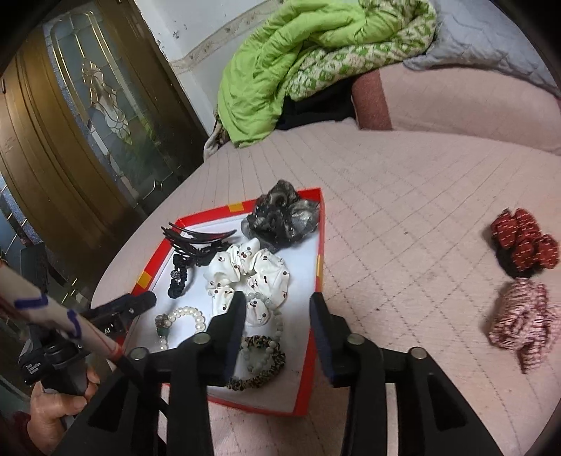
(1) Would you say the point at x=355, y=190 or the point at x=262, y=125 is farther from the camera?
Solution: point at x=262, y=125
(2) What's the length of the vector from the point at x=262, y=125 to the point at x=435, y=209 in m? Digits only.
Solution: 0.538
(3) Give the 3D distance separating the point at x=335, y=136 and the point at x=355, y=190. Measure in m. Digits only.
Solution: 0.262
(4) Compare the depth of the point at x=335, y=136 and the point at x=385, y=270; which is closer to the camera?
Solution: point at x=385, y=270
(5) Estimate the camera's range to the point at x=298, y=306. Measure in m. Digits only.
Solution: 0.189
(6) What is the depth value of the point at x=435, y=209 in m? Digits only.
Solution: 0.210
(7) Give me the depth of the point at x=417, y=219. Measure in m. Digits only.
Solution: 0.213
